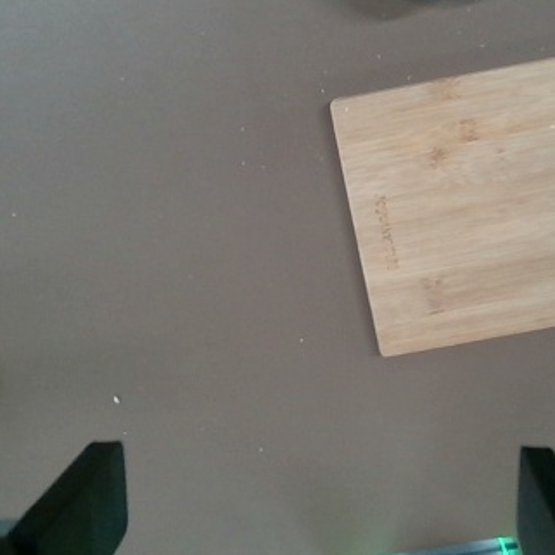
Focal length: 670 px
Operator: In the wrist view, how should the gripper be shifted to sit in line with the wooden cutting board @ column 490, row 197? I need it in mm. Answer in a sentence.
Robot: To aim the arm at the wooden cutting board @ column 490, row 197, jog it 117 mm right and 29 mm up.
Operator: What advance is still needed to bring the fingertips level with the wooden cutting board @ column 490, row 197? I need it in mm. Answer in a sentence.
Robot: To be level with the wooden cutting board @ column 490, row 197, the gripper must still advance 424 mm.
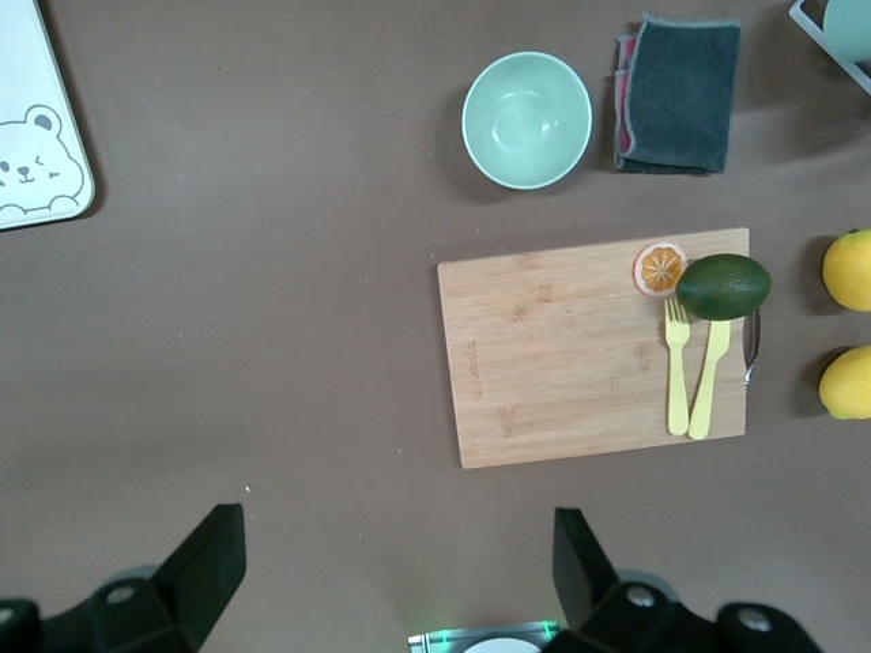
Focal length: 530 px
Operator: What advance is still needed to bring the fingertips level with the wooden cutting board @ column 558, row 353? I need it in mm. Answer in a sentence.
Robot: To be level with the wooden cutting board @ column 558, row 353, the gripper must still advance 416 mm.
